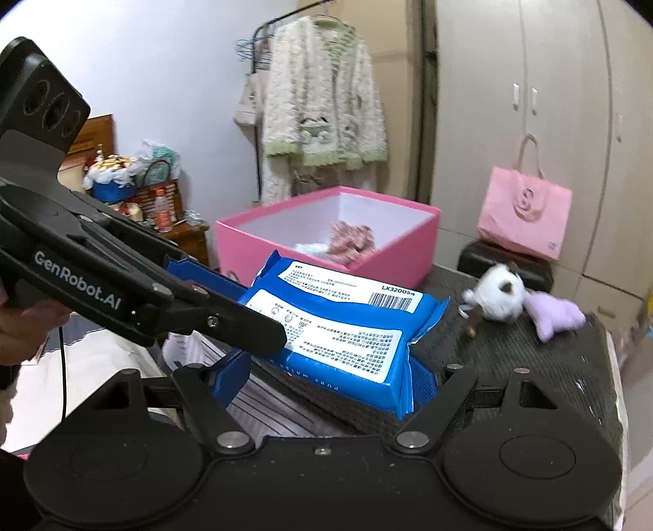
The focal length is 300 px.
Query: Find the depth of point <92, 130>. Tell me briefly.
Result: Somewhere near 91.0 centimetres.
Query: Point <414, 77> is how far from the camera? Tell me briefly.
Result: Looks like 109.4 centimetres.
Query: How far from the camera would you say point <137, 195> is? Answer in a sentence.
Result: I'd say 111.0 centimetres.
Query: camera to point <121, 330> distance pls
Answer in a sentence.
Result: Its depth is about 7.9 centimetres.
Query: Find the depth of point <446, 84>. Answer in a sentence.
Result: That's 92.2 centimetres.
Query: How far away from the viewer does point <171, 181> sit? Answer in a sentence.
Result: It's about 122.4 centimetres away.
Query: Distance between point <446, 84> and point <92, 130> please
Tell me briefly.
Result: ~148.5 centimetres
